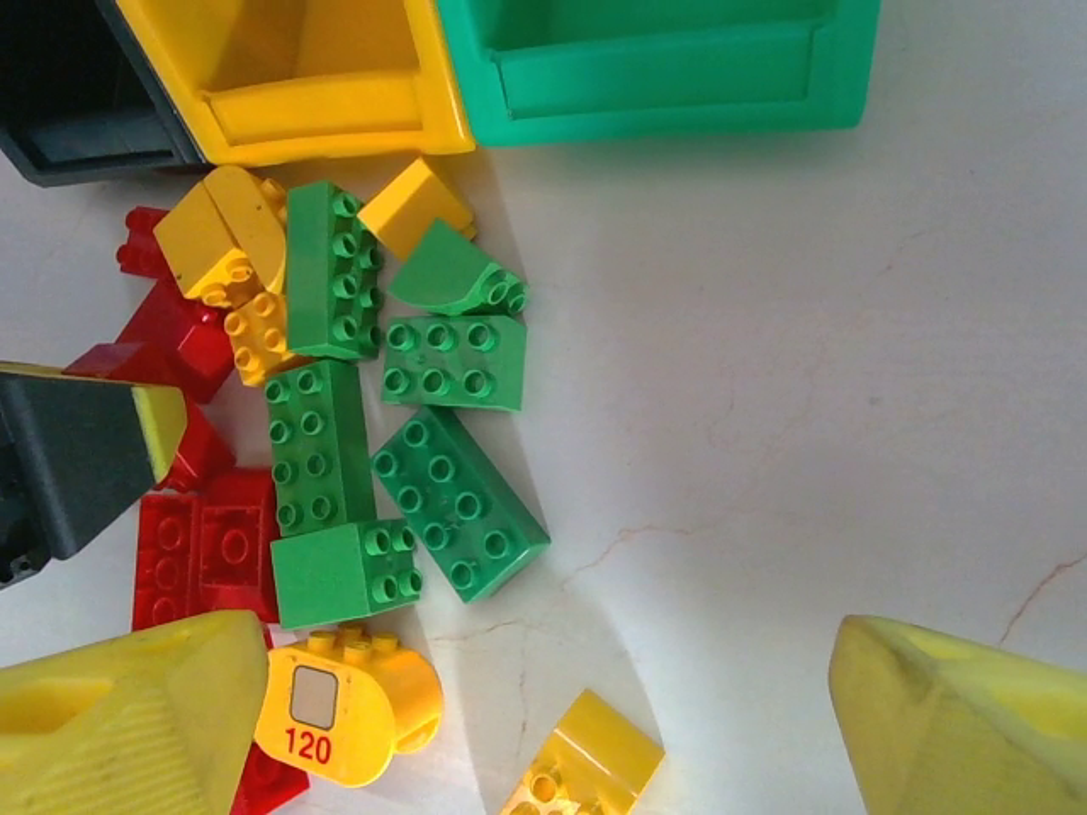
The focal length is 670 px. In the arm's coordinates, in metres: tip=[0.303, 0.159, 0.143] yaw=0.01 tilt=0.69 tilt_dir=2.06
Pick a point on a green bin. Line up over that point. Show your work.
Green bin: at (663, 107)
Where the gripper would land: (692, 562)
Error right in the image ~ 0.000 m
Error up in the image ~ 0.137 m
Image right, in the arm's axes = (cos(yaw), sin(yaw)) = (cos(0.01), sin(0.01)) = (1.000, 0.010)
Image up, in the arm's axes = (-sin(yaw), cos(yaw)) = (-0.010, 1.000)
Move = error right * image right + error up * image up = 0.000 * (1.000, 0.010) + 0.137 * (-0.010, 1.000) = (-0.001, 0.137) m
New position = tip + move = (0.303, 0.159) + (-0.001, 0.137) = (0.302, 0.296) m
Length of the move = sqrt((-0.001)**2 + 0.137**2) = 0.137 m
Lined up before moving (within 0.02 m)? 0.137 >= 0.02, so no
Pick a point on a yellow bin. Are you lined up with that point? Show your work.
Yellow bin: at (323, 123)
Where the gripper would land: (692, 562)
Error right in the image ~ -0.122 m
Error up in the image ~ 0.155 m
Image right, in the arm's axes = (cos(yaw), sin(yaw)) = (cos(0.01), sin(0.01)) = (1.000, 0.010)
Image up, in the arm's axes = (-sin(yaw), cos(yaw)) = (-0.010, 1.000)
Move = error right * image right + error up * image up = -0.122 * (1.000, 0.010) + 0.155 * (-0.010, 1.000) = (-0.124, 0.154) m
New position = tip + move = (0.303, 0.159) + (-0.124, 0.154) = (0.179, 0.313) m
Length of the move = sqrt((-0.124)**2 + 0.154**2) = 0.198 m
Lined up (within 0.02 m)? 0.198 >= 0.02, so no
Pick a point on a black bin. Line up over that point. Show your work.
Black bin: at (67, 145)
Where the gripper would land: (692, 562)
Error right in the image ~ -0.268 m
Error up in the image ~ 0.177 m
Image right, in the arm's axes = (cos(yaw), sin(yaw)) = (cos(0.01), sin(0.01)) = (1.000, 0.010)
Image up, in the arm's axes = (-sin(yaw), cos(yaw)) = (-0.010, 1.000)
Move = error right * image right + error up * image up = -0.268 * (1.000, 0.010) + 0.177 * (-0.010, 1.000) = (-0.270, 0.174) m
New position = tip + move = (0.303, 0.159) + (-0.270, 0.174) = (0.033, 0.333) m
Length of the move = sqrt((-0.270)**2 + 0.174**2) = 0.321 m
Lined up before moving (within 0.02 m)? 0.321 >= 0.02, so no
